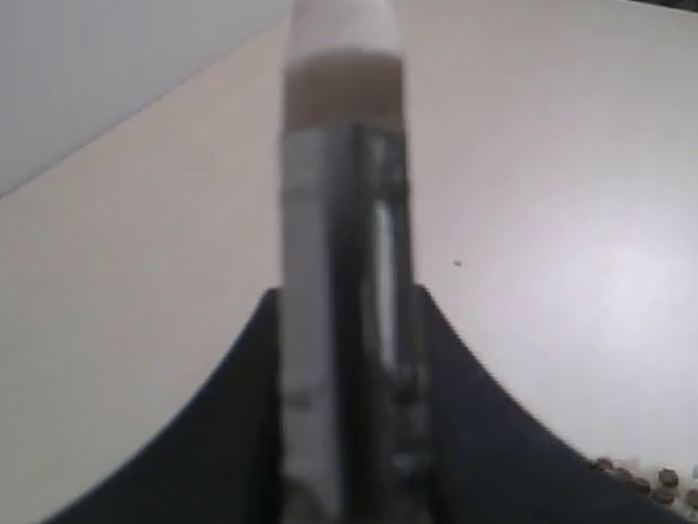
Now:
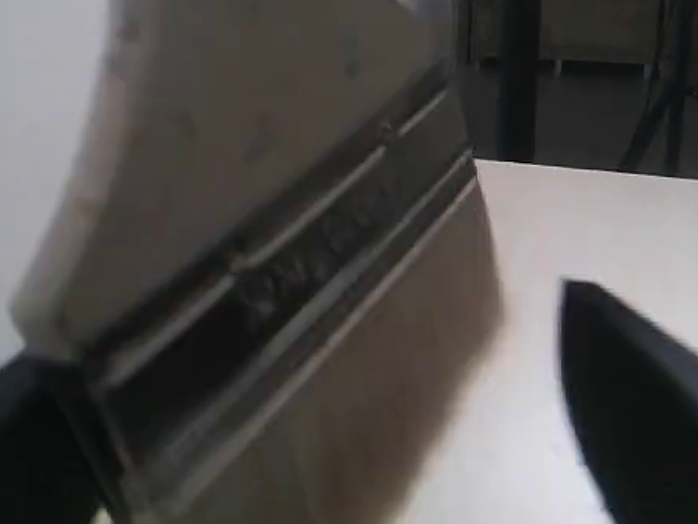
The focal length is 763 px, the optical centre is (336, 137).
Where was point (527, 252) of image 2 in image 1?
[559, 63]
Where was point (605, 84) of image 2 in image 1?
out of view
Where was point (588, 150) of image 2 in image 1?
hidden
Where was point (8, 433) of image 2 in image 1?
on the gripper
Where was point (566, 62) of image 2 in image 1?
out of view
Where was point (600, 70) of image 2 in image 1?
out of view
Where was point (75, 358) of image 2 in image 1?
on the gripper
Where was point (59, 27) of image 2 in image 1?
out of view
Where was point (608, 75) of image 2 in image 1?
out of view
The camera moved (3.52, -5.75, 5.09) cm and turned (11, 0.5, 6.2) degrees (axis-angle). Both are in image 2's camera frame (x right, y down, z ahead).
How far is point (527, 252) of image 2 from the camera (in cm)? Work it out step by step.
Match in image 1: (559, 63)
Lens distortion: small
With the camera's turn undone = (559, 63) rotated by (-11, -0.5, -6.2) degrees = (550, 186)
Parallax in y = 186 - 252 = -66 px
Pixels from centre = 186 - 137 = 49 px
Depth = (focal length * move down - pixels from centre * move ahead) / parallax = (763 * (-5.75) - 49 * 5.09) / (-66) = (-4387.25 - 249.41) / (-66) = -4636.66 / (-66) = 70.3 cm
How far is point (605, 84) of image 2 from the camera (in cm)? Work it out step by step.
Match in image 1: out of view, so can't triangulate
Depth ≈ 422.8 cm
